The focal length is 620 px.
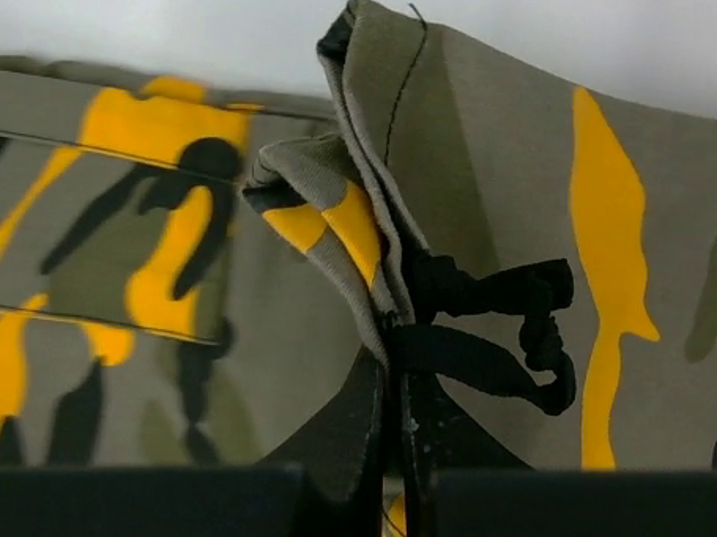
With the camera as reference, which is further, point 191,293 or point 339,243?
point 191,293

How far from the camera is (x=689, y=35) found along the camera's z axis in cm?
26.4

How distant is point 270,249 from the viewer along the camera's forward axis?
270mm

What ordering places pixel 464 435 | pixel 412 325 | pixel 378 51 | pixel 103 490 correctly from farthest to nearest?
pixel 378 51, pixel 412 325, pixel 464 435, pixel 103 490

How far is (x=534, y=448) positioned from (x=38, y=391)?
0.715 feet

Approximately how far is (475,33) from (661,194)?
10.7 centimetres

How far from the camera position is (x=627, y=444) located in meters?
0.264

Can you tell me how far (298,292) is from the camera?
27.1 cm

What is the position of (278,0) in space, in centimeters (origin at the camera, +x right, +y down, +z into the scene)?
(-3.4, -11.6, 26.8)

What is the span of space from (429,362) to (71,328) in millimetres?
200

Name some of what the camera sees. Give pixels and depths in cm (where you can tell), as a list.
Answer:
- trousers [404,284]: 13.9 cm
- black drawstring [506,331]

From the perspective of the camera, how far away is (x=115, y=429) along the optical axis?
280 millimetres

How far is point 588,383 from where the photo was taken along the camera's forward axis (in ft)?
0.859

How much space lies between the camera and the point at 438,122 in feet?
0.740

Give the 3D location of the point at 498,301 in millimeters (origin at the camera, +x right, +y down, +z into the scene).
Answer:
(34, 8, 148)

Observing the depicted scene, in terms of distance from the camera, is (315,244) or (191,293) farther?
(191,293)

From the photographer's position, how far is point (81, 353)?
27.6 centimetres

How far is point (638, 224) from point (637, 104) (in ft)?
0.168
